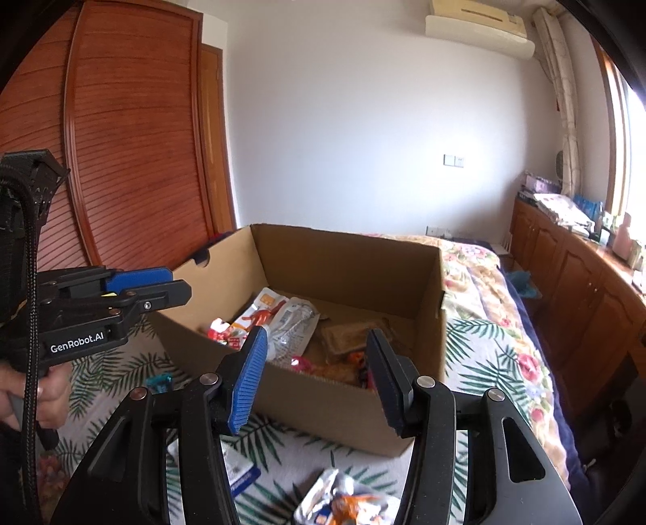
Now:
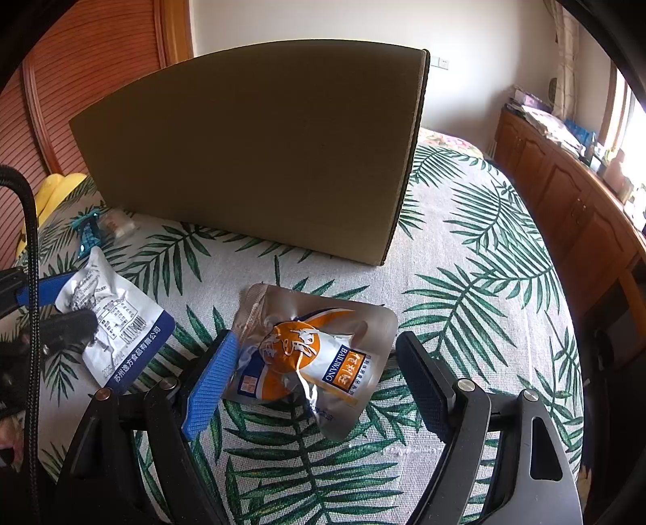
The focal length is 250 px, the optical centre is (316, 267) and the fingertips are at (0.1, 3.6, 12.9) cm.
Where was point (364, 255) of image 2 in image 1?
[388, 454]
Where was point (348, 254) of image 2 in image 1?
[378, 453]
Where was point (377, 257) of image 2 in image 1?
[395, 455]
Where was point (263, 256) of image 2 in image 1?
[322, 450]
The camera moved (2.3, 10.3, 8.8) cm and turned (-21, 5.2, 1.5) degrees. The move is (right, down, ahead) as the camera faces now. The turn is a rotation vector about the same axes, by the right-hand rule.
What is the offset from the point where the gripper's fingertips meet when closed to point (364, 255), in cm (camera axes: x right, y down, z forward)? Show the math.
Same point in image 1: (388, 454)
Lens distortion: too large to triangulate
Depth by eye ≈ 14.4 cm
Right of the camera = (x − centre x) × depth / focal length = (364 − 316) × 14.4 / 250 = 2.8 cm
Down from the camera = (y − centre y) × depth / focal length = (255 − 267) × 14.4 / 250 = -0.7 cm
From the fingertips = (right, down, depth) − fingertips = (2.8, -0.7, 14.4) − (0.1, 3.6, 12.9) = (2.7, -4.3, 1.5) cm
Would closing now pinch that exact spot? no
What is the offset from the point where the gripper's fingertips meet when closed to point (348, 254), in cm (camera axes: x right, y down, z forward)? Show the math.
Same point in image 1: (378, 453)
Lens distortion: too large to triangulate
Depth by eye ≈ 14.8 cm
Right of the camera = (x − centre x) × depth / focal length = (348 − 316) × 14.8 / 250 = 1.9 cm
Down from the camera = (y − centre y) × depth / focal length = (254 − 267) × 14.8 / 250 = -0.8 cm
From the fingertips = (right, down, depth) − fingertips = (1.9, -0.8, 14.8) − (0.1, 3.6, 12.9) = (1.8, -4.4, 1.9) cm
Would closing now pinch that exact spot? no
